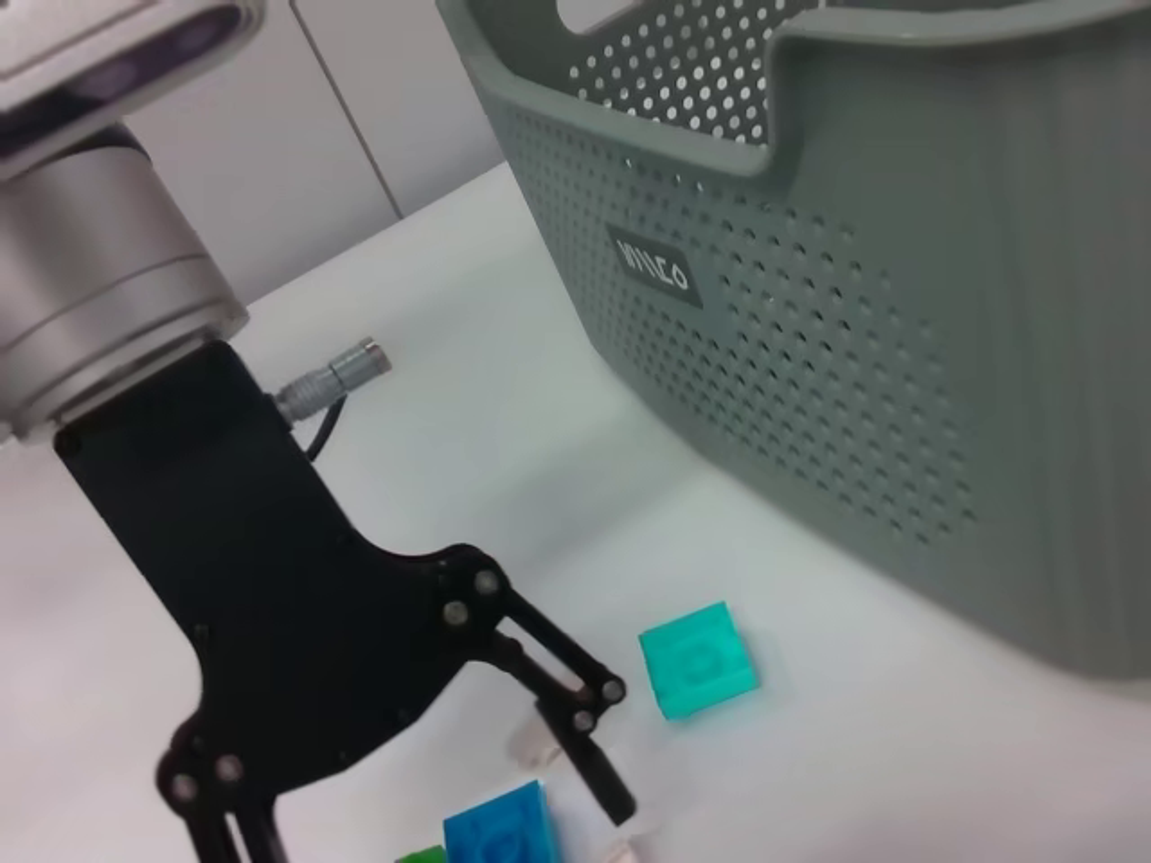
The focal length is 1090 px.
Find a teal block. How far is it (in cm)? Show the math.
Pixel: (700, 660)
Endpoints: (649, 681), (746, 642)
Size in the image = √((746 − 649)² + (681 − 642)²) = 105 px
Real size ≈ 3.3 cm
Distance from the camera = focal length × real size ÷ size in the image = 1090 × 3.3 ÷ 105 = 34.3 cm
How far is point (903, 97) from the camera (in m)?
0.210
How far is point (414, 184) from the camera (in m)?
0.794
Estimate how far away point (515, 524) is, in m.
0.452
